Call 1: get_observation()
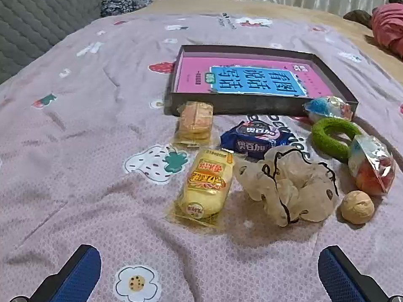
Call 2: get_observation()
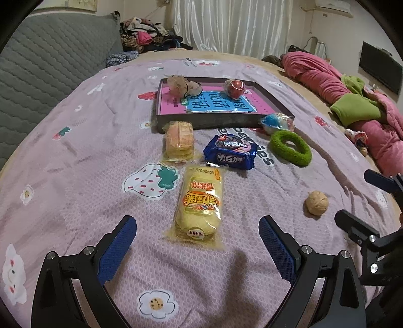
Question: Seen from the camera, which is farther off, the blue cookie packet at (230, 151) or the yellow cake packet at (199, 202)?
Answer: The blue cookie packet.

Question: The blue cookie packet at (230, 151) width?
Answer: 71 mm.

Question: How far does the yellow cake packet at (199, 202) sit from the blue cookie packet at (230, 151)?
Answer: 88 mm.

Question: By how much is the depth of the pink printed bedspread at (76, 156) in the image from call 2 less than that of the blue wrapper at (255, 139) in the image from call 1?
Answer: 85 mm.

